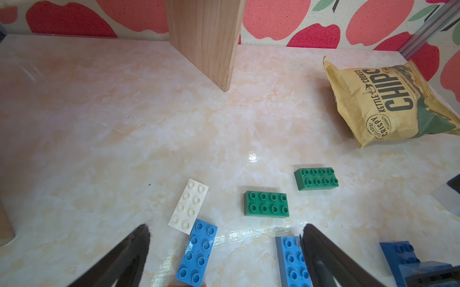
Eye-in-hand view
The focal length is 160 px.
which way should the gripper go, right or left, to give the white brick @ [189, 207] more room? right
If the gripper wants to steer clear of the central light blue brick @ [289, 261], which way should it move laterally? left
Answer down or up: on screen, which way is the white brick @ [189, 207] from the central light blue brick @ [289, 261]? up
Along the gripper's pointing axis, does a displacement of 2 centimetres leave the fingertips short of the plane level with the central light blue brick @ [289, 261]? yes
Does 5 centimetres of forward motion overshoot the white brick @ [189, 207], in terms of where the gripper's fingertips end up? no
